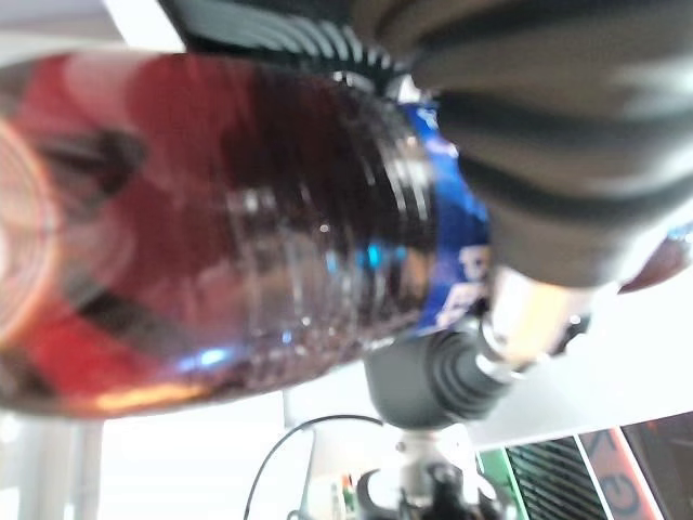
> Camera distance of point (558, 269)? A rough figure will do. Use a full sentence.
Point (558, 269) is at a depth of 7cm.
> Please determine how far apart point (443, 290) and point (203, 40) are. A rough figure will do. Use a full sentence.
The distance separating point (443, 290) and point (203, 40) is roughly 8cm.
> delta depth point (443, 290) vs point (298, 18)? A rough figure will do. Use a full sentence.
Compared with point (298, 18), point (443, 290) is farther from the lens by 2cm.
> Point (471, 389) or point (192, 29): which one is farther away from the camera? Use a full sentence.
Comparing point (192, 29) and point (471, 389), the more distant object is point (471, 389).
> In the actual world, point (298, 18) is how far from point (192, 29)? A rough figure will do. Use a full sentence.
Measured in 3D, the distance from point (298, 18) to point (192, 29) is 2cm.
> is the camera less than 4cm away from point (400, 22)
Nope
